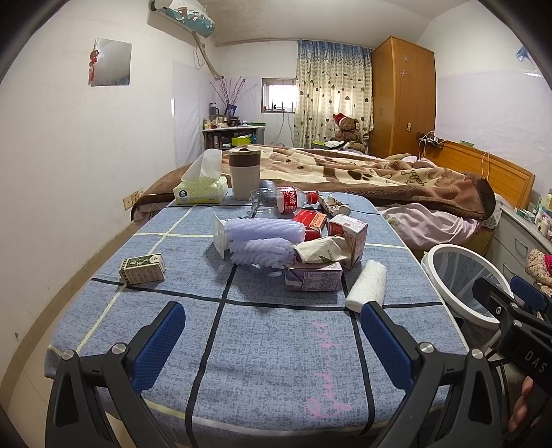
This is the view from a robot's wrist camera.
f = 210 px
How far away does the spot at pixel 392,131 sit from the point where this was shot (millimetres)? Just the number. 1714
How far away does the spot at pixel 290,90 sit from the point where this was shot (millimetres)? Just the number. 2310
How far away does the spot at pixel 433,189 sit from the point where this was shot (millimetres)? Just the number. 776
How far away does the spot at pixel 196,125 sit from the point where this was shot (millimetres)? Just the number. 2095
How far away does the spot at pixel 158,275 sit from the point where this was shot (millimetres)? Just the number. 278
